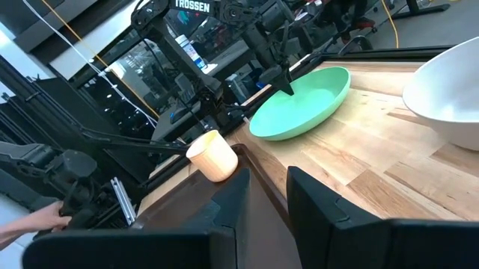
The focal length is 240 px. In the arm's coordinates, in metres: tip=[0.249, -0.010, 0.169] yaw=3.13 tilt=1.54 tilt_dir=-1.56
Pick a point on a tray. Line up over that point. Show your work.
Tray: at (272, 250)
Where the gripper would land: below the image
Error right in the image: about -0.098 m
Error up in the image: about 0.137 m
Image right, in the arm's axes = (cos(yaw), sin(yaw)) = (cos(3.13), sin(3.13)) = (-1.000, 0.012)
Image up, in the arm's axes = (-sin(yaw), cos(yaw)) = (-0.012, -1.000)
Move = error right * image right + error up * image up = -0.098 * (-1.000, 0.012) + 0.137 * (-0.012, -1.000) = (0.096, -0.138) m
Goal = tip + move = (0.249, -0.010) + (0.096, -0.138) = (0.345, -0.148) m
Length of the move = sqrt(0.096^2 + (-0.138)^2) = 0.168 m
Already lined up (within 0.02 m)? 0.168 >= 0.02, so no
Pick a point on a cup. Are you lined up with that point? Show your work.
Cup: at (212, 155)
Where the gripper would land: below the image
Error right in the image: about -0.166 m
Error up in the image: about 0.353 m
Image right, in the arm's axes = (cos(yaw), sin(yaw)) = (cos(3.13), sin(3.13)) = (-1.000, 0.012)
Image up, in the arm's axes = (-sin(yaw), cos(yaw)) = (-0.012, -1.000)
Move = error right * image right + error up * image up = -0.166 * (-1.000, 0.012) + 0.353 * (-0.012, -1.000) = (0.162, -0.355) m
Goal = tip + move = (0.249, -0.010) + (0.162, -0.355) = (0.411, -0.365) m
Length of the move = sqrt(0.162^2 + (-0.355)^2) = 0.390 m
Lined up (within 0.02 m)? 0.390 >= 0.02, so no
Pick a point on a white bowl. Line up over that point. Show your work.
White bowl: at (441, 90)
Where the gripper would land: below the image
Error right in the image: about 0.197 m
Error up in the image: about 0.220 m
Image right, in the arm's axes = (cos(yaw), sin(yaw)) = (cos(3.13), sin(3.13)) = (-1.000, 0.012)
Image up, in the arm's axes = (-sin(yaw), cos(yaw)) = (-0.012, -1.000)
Move = error right * image right + error up * image up = 0.197 * (-1.000, 0.012) + 0.220 * (-0.012, -1.000) = (-0.200, -0.218) m
Goal = tip + move = (0.249, -0.010) + (-0.200, -0.218) = (0.049, -0.228) m
Length of the move = sqrt((-0.200)^2 + (-0.218)^2) = 0.296 m
Already lined up (within 0.02 m)? 0.296 >= 0.02, so no
